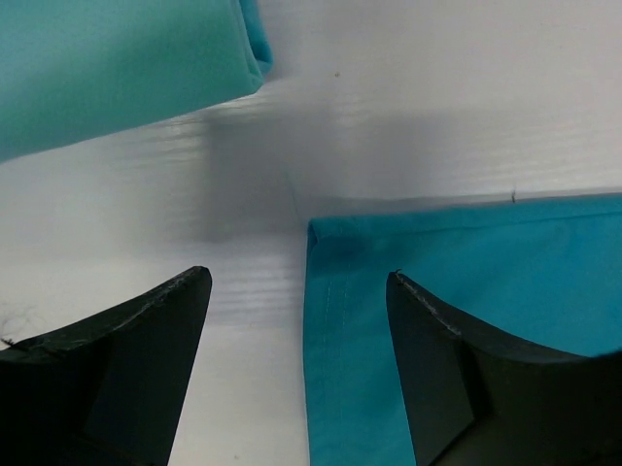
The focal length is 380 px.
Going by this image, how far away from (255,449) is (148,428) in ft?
0.453

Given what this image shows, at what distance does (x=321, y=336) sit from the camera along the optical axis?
187 mm

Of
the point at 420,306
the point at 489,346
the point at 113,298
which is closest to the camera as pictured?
the point at 489,346

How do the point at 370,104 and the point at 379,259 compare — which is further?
the point at 379,259

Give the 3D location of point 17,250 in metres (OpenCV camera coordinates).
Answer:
(-0.129, 0.006, 0.165)

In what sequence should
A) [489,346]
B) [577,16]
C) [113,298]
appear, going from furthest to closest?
[113,298], [577,16], [489,346]

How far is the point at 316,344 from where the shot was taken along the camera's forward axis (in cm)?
18.8

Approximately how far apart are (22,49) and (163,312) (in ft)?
0.227

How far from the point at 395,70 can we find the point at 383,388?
154mm

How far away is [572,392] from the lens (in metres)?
0.047

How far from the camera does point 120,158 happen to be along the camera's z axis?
152mm

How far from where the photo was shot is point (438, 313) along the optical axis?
0.097m

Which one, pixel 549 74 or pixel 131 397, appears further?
pixel 549 74

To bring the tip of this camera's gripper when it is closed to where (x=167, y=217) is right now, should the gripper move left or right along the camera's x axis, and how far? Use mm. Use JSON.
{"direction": "left", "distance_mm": 55}

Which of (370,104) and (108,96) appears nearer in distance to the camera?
(108,96)

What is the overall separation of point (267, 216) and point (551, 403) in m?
0.127

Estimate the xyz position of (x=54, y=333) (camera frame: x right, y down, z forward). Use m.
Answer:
(-0.057, 0.021, 0.084)

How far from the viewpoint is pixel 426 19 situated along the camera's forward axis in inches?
5.43

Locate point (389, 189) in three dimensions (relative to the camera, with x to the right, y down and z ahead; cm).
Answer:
(3.3, -2.0, 16.1)

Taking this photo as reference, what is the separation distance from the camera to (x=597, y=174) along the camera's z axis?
0.532 ft

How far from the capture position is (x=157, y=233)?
165 millimetres

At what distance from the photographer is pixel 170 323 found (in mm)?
112

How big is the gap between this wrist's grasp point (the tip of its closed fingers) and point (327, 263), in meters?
0.026

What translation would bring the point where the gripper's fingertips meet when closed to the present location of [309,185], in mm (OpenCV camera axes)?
(5, -38, 10)

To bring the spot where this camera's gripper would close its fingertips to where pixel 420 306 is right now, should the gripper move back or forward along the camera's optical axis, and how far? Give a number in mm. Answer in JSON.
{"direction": "back", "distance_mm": 46}

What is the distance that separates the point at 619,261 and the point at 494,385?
0.163 m

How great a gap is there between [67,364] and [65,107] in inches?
2.40
